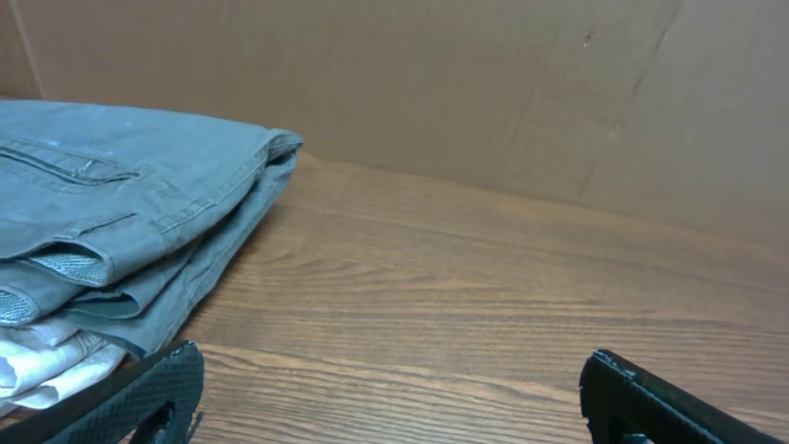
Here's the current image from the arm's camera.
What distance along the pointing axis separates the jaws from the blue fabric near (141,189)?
18.9 cm

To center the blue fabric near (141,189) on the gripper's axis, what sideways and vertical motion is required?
17.8 cm to the left, 2.9 cm down

